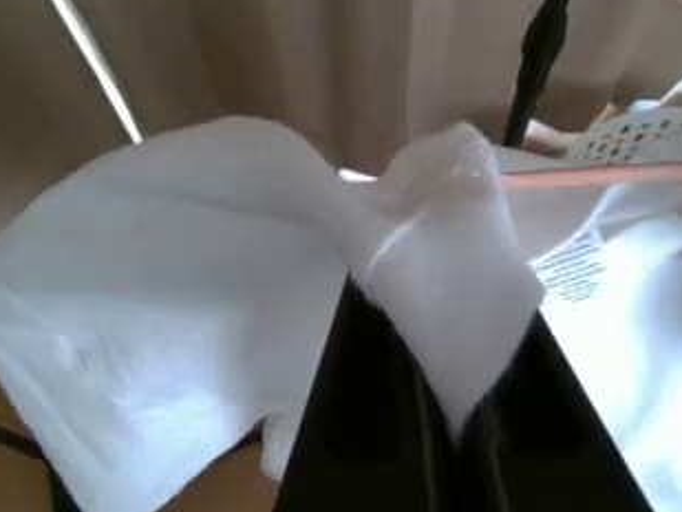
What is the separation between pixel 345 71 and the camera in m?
1.01

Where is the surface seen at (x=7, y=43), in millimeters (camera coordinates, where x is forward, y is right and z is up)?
(765, -346, 222)

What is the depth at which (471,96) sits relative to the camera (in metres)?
1.15

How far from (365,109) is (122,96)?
1.219 ft

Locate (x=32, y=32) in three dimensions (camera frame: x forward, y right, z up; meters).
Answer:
(0.759, -0.318, 0.232)

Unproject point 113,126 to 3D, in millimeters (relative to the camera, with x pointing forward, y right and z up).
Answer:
(938, -291, 166)

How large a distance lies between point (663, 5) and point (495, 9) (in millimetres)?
305

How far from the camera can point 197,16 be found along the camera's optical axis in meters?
0.83

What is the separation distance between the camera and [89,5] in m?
0.74

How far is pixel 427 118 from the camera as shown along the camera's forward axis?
1.17m

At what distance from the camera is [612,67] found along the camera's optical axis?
3.971 feet

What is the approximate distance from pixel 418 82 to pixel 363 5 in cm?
21.0

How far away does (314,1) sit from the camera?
0.86m

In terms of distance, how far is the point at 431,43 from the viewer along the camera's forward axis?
992mm

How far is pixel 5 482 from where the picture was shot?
125.5cm
